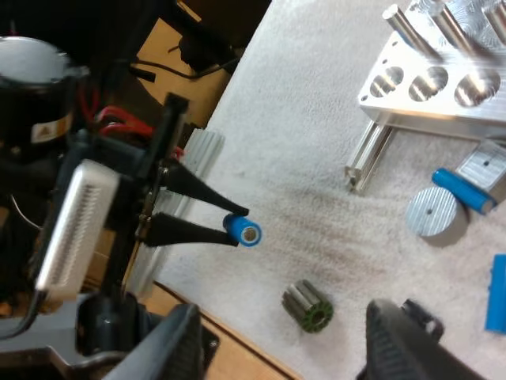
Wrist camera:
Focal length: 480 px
Q: Scanning the image left to right, which of the smooth blue cylinder at pixel column 477, row 199 or the metal fixture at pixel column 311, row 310 would the arm reach last? Format: JSON
A: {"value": "the smooth blue cylinder"}
Q: If you removed whichever of the smooth blue cylinder at pixel column 477, row 199 or the metal fixture is further right in the image, which would remain? Format: JSON
A: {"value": "the metal fixture"}
Q: In OpenGL-style texture coordinates with v = 0 at the bottom of the image, which has the greater v, the smooth blue cylinder at pixel column 477, row 199 or the metal fixture? Format: JSON
A: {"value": "the smooth blue cylinder"}
Q: If y increases upward from the bottom of the image, is the y of the metal fixture minus the y of the smooth blue cylinder at pixel column 477, row 199 negative or positive? Format: JSON
A: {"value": "negative"}
